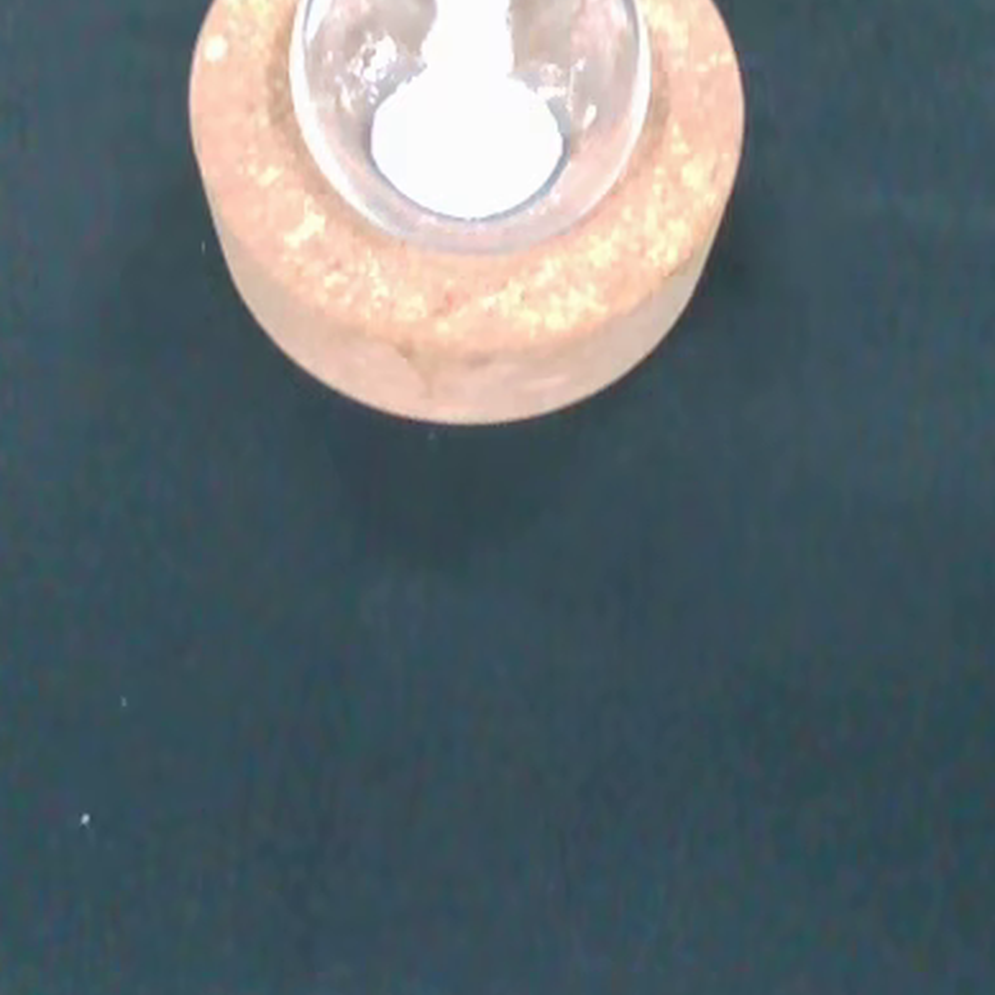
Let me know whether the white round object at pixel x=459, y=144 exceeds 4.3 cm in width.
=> no
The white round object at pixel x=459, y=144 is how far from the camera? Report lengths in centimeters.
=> 21.5 cm from the camera.
